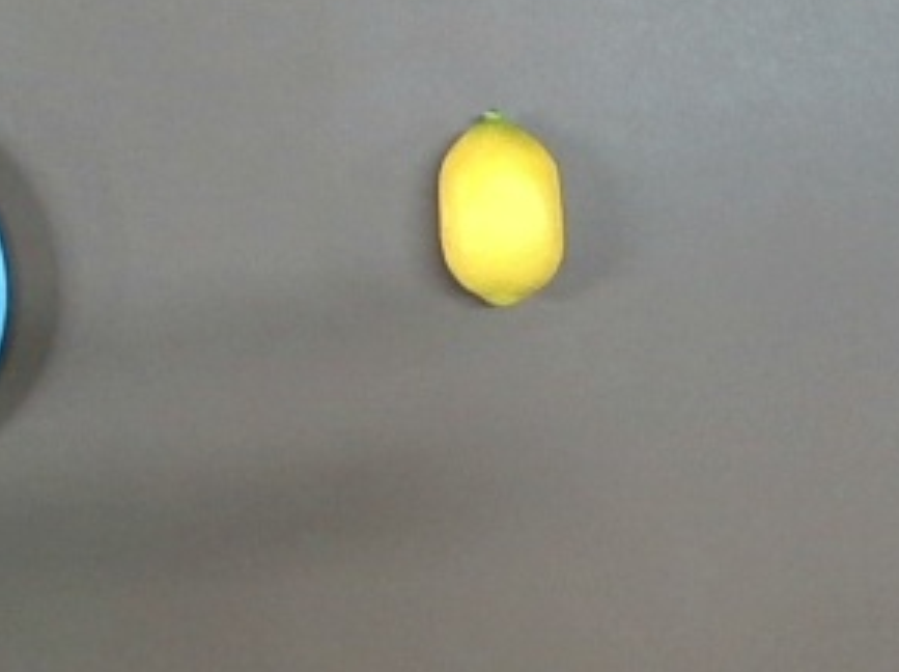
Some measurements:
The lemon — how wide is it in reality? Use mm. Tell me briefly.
Roughly 56 millimetres.

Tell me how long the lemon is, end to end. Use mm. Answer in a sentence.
That's around 90 millimetres.

